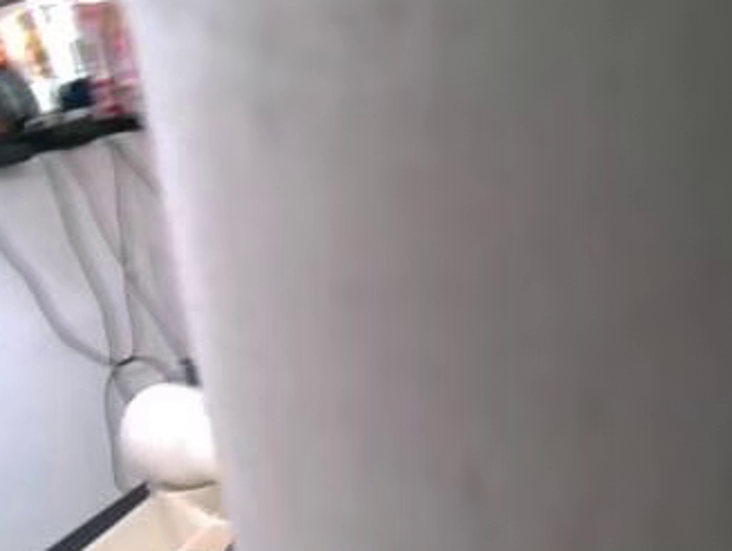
### Is the spot at (x=289, y=220) out past 2 cm from the camera?
Yes.

### Between the spot at (x=545, y=59) and the spot at (x=142, y=529), which is further from where the shot was taken?
The spot at (x=142, y=529).

### depth of the spot at (x=294, y=426)
5.2 cm.

### What's the as-the-crow-flies distance from the spot at (x=627, y=343) to the spot at (x=634, y=128)?
1.0 cm.

### Checking: how far is the spot at (x=627, y=343) from my camera right now?
4.1 cm.

